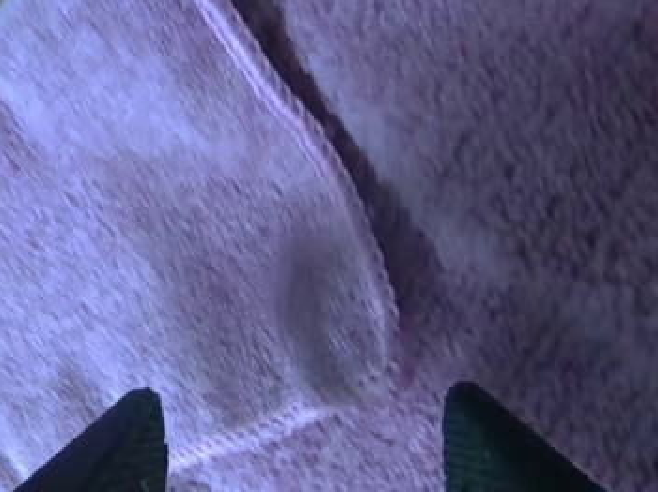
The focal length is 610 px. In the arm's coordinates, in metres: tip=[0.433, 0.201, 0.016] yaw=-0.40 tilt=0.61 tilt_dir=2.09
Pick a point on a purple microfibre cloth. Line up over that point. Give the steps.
Purple microfibre cloth: at (384, 145)
Going straight down, the gripper lands at: (348, 391)
Gap right in the image ≈ 0.006 m
Gap up in the image ≈ 0.046 m
Image right, in the arm's axes = (cos(yaw), sin(yaw)) = (cos(-0.40), sin(-0.40)) = (0.921, -0.389)
Image up, in the arm's axes = (-sin(yaw), cos(yaw)) = (0.389, 0.921)
Move = gap right × image right + gap up × image up = 0.006 × (0.921, -0.389) + 0.046 × (0.389, 0.921) = (0.023, 0.040) m
Target = tip + move = (0.433, 0.201) + (0.023, 0.040) = (0.456, 0.241) m
Distance to move = √(0.023² + 0.040²) = 0.046 m
Lined up before the move (within 0.02 m)? 0.046 ≥ 0.02, so no
